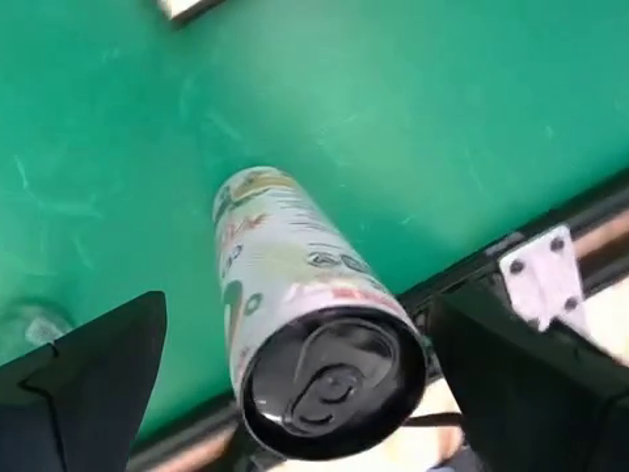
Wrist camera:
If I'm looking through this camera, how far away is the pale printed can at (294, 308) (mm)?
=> 113
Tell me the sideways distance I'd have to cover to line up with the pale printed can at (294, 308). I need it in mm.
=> 2 left
